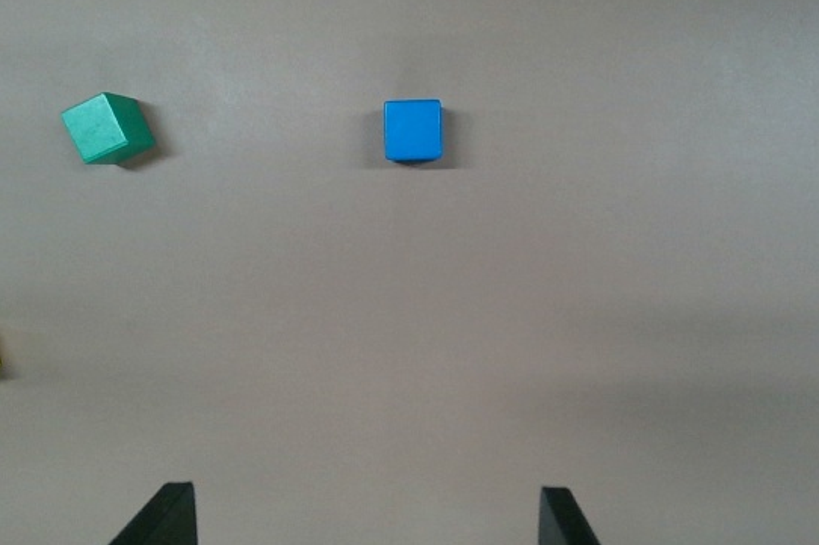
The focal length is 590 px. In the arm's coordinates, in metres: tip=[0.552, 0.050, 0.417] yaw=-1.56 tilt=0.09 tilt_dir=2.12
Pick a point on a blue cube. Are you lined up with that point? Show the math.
Blue cube: at (411, 120)
Spot straight below the gripper: (431, 279)
Offset right in the image ≈ -0.013 m
Offset up in the image ≈ 0.146 m
Image right, in the arm's axes = (cos(yaw), sin(yaw)) = (cos(-1.56), sin(-1.56)) = (0.011, -1.000)
Image up, in the arm's axes = (-sin(yaw), cos(yaw)) = (1.000, 0.011)
Move = offset right × image right + offset up × image up = -0.013 × (0.011, -1.000) + 0.146 × (1.000, 0.011) = (0.146, 0.015) m
Goal = tip + move = (0.552, 0.050) + (0.146, 0.015) = (0.698, 0.065) m
Distance to move = √(0.146² + 0.015²) = 0.147 m
Lined up (within 0.02 m)? 0.147 ≥ 0.02, so no
